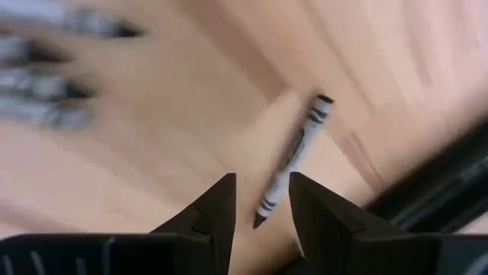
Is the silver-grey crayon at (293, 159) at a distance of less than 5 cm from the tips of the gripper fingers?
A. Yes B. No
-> A
